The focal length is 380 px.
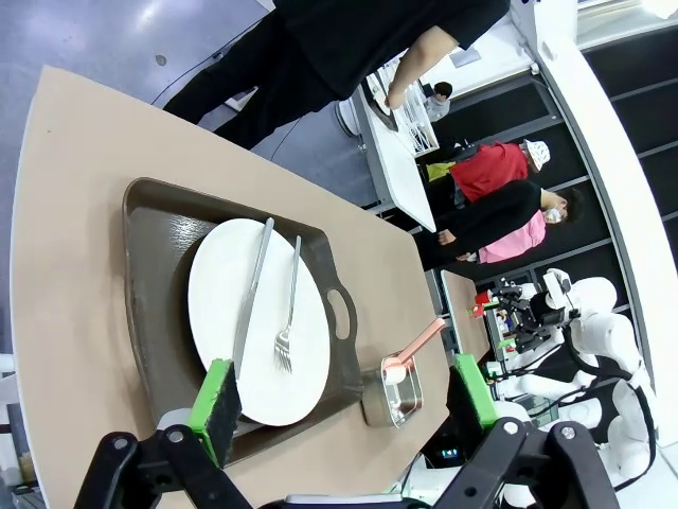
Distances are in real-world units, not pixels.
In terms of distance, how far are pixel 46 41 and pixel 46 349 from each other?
5.093ft

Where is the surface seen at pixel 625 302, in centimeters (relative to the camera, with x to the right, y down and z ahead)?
(289.2, 42.6, 309.6)

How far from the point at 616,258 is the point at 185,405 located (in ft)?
13.40

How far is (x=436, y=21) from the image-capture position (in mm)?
889

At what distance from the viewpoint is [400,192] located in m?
1.37

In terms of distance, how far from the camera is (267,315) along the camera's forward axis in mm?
470

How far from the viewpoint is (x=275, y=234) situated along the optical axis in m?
0.52

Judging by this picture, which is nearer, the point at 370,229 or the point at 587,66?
the point at 370,229

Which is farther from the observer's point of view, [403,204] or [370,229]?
[403,204]

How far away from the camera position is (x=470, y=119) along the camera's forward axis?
399.6cm

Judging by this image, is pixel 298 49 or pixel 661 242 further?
pixel 661 242

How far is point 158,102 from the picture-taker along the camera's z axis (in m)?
1.56

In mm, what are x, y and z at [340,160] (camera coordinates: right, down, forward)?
(20, -828, 3131)

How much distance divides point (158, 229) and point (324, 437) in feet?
1.19

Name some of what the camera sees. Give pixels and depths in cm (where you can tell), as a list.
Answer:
- round white plate (218, 309): 40.0 cm
- pink-handled roller (417, 340): 66.8 cm
- dark brown handled tray (155, 269): 35.5 cm
- shiny steel tin (390, 395)

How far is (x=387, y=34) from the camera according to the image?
0.92m

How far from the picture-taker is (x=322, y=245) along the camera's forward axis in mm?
644

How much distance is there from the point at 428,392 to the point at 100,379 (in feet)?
2.78
